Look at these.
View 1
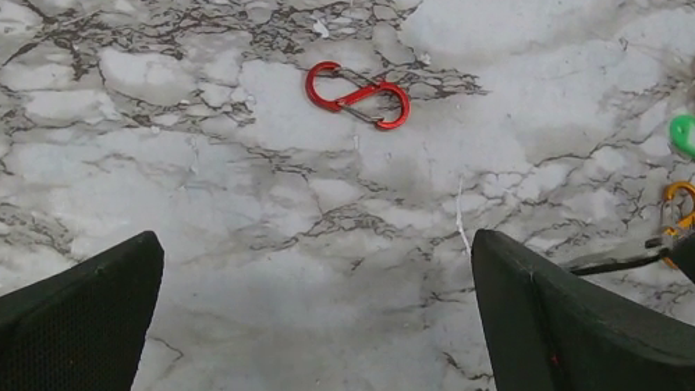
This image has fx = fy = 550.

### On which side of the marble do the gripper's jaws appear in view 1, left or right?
Right

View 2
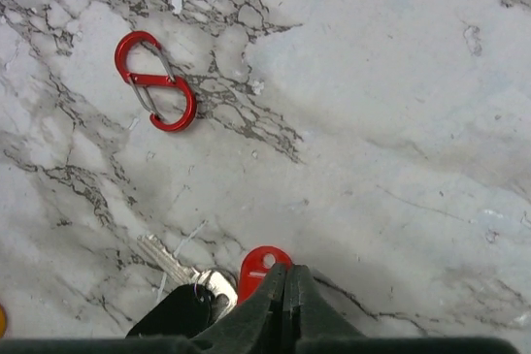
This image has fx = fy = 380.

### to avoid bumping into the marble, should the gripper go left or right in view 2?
Left

